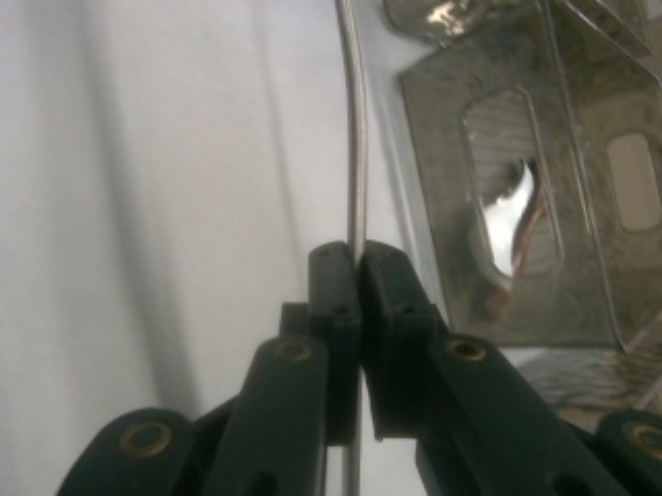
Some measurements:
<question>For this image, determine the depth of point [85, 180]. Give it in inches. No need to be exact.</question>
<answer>Depth: 5 inches.</answer>
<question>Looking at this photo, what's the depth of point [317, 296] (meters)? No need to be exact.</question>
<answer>Maybe 0.08 meters.</answer>
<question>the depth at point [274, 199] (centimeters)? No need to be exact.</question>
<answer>Around 17 centimeters.</answer>
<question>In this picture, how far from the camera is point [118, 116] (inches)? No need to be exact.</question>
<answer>About 5 inches from the camera.</answer>
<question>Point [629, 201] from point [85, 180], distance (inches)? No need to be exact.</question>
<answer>Around 17 inches.</answer>
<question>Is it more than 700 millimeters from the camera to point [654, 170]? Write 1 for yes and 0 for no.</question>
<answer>0</answer>
